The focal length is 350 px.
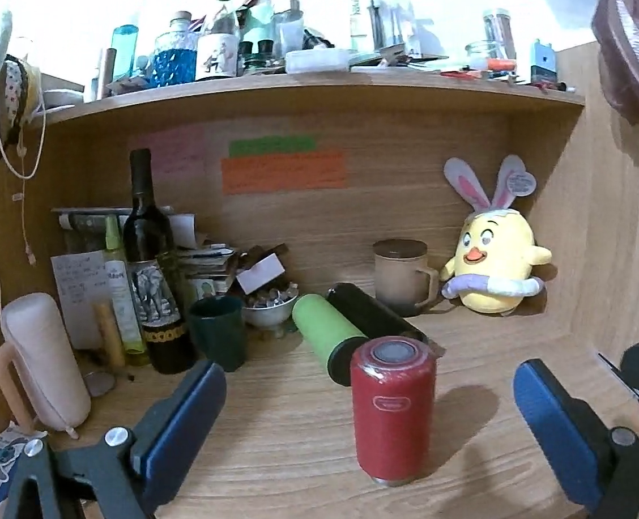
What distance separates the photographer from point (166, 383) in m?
0.415

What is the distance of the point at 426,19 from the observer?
52.3 cm

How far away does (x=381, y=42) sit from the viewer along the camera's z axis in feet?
1.586

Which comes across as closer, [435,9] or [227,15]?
[227,15]

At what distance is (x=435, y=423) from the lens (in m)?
0.317

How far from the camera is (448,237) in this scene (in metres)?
0.627

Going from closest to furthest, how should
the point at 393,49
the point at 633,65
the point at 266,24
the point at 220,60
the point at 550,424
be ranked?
the point at 550,424 → the point at 633,65 → the point at 393,49 → the point at 220,60 → the point at 266,24

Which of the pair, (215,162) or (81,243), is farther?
(215,162)

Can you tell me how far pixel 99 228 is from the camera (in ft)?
1.393

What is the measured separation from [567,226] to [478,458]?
379 mm

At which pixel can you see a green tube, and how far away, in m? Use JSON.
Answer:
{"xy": [328, 337], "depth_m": 0.406}

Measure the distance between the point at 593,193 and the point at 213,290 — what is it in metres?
0.562

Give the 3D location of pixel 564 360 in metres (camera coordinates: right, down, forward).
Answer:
(0.329, 0.139, 0.374)

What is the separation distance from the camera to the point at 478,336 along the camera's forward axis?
0.476 m

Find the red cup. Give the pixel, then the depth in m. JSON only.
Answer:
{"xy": [393, 411], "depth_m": 0.212}

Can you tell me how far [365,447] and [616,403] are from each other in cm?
30.8

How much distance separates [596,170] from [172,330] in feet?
2.016

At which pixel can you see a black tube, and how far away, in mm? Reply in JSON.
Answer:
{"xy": [376, 313], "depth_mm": 456}

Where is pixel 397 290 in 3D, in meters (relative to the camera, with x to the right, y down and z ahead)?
(0.125, 0.050, 0.547)

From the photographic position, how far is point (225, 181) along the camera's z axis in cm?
56.5
